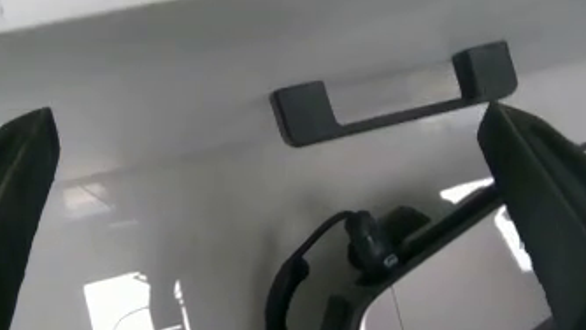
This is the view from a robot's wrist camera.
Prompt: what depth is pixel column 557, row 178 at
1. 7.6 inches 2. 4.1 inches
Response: 2. 4.1 inches

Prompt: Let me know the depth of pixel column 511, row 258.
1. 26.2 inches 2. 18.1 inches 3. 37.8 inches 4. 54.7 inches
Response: 2. 18.1 inches

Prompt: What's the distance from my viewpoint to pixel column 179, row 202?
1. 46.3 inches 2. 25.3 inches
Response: 2. 25.3 inches

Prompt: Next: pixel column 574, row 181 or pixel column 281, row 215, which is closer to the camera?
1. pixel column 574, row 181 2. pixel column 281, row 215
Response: 1. pixel column 574, row 181

